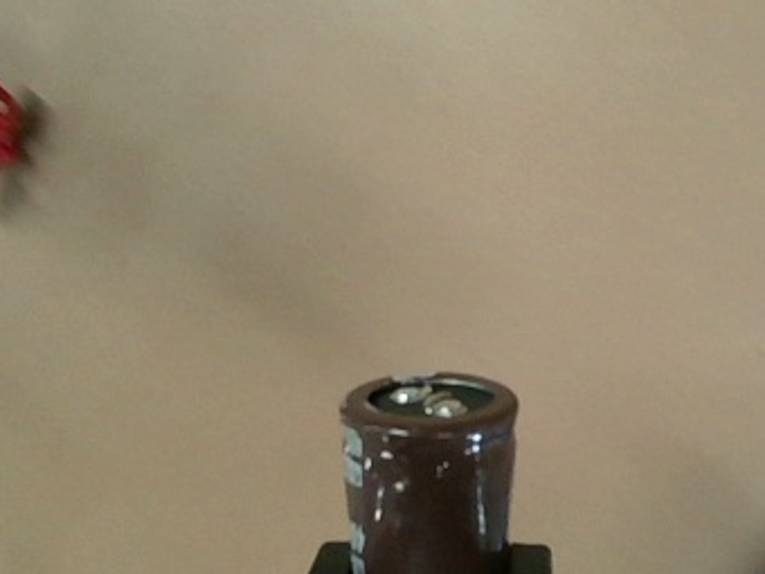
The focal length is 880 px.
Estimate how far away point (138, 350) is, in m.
0.339
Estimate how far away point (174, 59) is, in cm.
32.1
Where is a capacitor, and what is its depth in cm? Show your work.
Location: (428, 570)
Endpoints: (352, 570), (507, 570)
Apparent span = 507 − 352 = 155 px
Physical span ≈ 2.6 cm
Depth = focal length × physical span ÷ apparent span = 880 × 2.6 ÷ 155 = 14.8 cm
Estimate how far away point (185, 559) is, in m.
0.347
